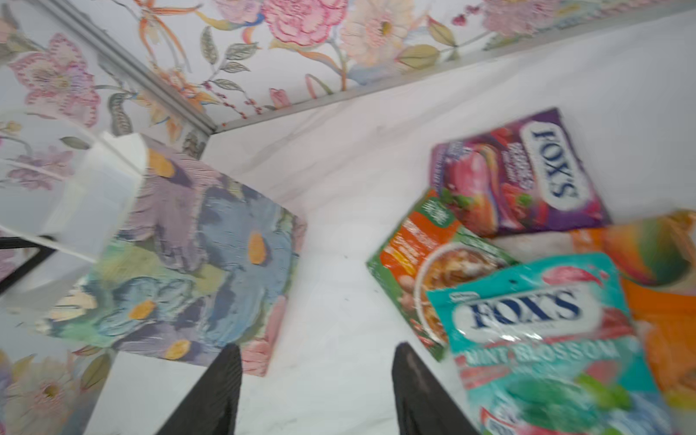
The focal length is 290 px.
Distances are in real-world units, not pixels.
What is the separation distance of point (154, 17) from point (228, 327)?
1.837ft

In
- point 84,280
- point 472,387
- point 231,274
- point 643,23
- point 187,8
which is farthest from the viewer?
point 187,8

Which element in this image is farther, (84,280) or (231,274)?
(231,274)

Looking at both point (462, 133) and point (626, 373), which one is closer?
point (626, 373)

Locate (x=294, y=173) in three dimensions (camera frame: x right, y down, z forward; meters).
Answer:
(-0.103, -0.078, 0.524)

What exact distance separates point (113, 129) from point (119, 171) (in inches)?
14.65

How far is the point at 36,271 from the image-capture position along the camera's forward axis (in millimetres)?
269

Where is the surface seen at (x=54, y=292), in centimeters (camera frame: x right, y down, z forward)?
(-30.6, 7.4, 27.4)

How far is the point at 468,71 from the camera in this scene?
43.1 cm

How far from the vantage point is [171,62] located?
1.924ft

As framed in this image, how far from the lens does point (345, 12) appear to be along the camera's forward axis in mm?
443

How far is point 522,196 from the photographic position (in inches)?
12.22

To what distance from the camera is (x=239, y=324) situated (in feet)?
1.061

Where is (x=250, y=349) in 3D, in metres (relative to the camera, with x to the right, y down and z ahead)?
(-0.123, 0.151, 0.360)

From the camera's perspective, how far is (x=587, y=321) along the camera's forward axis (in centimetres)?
24.1

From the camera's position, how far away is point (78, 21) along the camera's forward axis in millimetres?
498

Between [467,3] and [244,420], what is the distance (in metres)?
0.610

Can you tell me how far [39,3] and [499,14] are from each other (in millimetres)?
806

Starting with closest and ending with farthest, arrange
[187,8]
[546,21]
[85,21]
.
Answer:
[546,21], [187,8], [85,21]

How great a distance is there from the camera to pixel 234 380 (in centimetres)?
9.0

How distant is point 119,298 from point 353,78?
1.635 ft

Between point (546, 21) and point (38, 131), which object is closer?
point (546, 21)

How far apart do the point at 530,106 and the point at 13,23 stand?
85.7 centimetres
